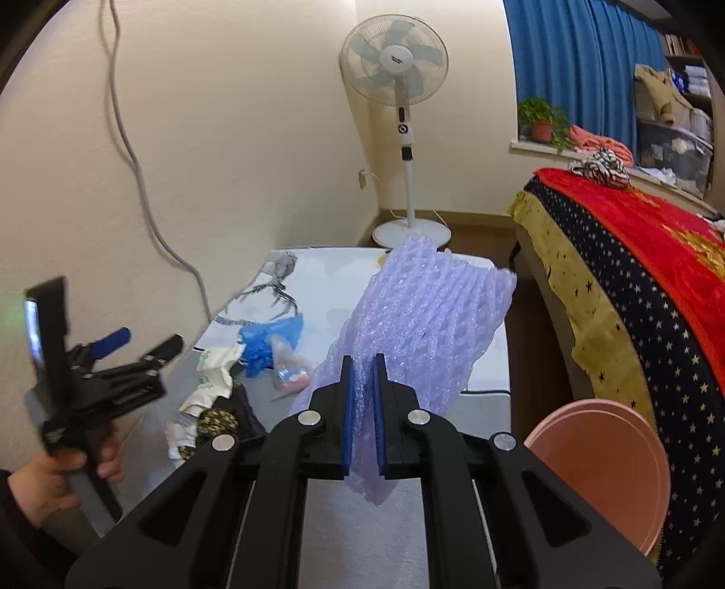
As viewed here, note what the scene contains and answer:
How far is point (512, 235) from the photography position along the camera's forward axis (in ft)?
4.350

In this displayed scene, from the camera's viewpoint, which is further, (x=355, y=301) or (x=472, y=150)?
(x=472, y=150)

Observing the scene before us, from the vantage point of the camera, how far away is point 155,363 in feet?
0.538

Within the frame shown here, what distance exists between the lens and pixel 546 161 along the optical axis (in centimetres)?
112.5

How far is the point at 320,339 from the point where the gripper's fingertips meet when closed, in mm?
275

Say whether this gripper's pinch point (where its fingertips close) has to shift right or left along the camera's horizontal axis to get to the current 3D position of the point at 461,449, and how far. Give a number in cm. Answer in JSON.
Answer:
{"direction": "right", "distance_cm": 2.5}

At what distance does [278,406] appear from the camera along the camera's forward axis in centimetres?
30.7

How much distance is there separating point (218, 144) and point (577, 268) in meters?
0.780

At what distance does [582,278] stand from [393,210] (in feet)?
3.985

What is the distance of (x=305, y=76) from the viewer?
63.1 cm

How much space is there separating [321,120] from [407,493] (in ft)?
3.169

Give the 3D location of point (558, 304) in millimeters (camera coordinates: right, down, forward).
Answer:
(500, 18, 586)

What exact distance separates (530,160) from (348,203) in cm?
101.5

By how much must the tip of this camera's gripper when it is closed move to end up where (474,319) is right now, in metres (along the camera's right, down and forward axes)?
(0.057, -0.025, 0.008)

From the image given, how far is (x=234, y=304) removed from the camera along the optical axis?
48.8 centimetres

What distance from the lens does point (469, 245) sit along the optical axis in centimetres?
127.4

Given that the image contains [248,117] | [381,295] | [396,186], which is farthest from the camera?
[396,186]

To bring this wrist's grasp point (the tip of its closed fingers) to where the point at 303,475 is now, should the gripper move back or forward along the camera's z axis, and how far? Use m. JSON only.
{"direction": "back", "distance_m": 0.068}

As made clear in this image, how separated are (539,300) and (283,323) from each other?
3.216 feet

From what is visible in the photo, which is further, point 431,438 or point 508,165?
point 508,165

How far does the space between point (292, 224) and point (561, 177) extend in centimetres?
84.5

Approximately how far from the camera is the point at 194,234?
1.303ft

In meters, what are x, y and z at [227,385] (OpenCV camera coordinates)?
(-0.156, 0.102, 0.285)

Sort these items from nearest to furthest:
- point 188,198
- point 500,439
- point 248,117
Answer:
point 500,439, point 188,198, point 248,117

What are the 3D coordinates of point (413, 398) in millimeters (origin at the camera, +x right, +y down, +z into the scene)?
(17, 35, 90)

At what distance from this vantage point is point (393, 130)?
4.175 ft

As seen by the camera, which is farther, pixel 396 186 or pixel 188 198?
pixel 396 186
